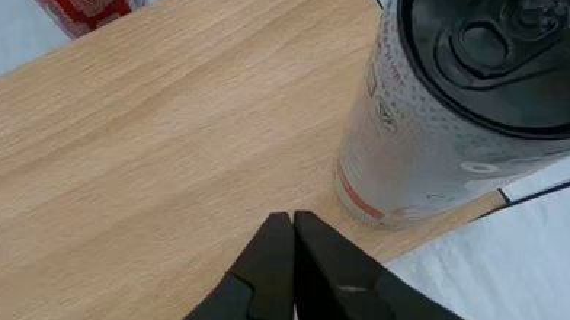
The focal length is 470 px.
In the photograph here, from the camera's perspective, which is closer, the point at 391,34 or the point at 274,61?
the point at 391,34

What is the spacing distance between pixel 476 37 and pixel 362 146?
0.211ft

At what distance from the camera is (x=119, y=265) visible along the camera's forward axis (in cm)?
24.4

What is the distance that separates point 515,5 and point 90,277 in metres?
0.226

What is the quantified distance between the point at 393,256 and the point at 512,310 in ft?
0.293

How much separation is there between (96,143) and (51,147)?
0.027 metres

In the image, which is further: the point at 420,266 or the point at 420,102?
the point at 420,266

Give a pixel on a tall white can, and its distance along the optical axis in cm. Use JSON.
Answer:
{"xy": [493, 61], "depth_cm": 10.8}

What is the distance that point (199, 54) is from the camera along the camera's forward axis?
0.273 meters

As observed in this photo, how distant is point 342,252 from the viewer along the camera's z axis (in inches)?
3.36

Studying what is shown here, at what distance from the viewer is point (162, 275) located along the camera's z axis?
243 millimetres

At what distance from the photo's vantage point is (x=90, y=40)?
27.5 cm

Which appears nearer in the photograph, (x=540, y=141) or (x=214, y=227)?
(x=540, y=141)

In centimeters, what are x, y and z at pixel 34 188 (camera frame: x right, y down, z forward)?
(-14.1, 1.6, 25.4)

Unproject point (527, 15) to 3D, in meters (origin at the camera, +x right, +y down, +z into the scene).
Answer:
(0.054, -0.032, 0.109)

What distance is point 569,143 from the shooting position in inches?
4.13

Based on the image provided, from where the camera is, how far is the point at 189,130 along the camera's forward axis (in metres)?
0.262

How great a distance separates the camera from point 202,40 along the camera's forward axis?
27.5cm
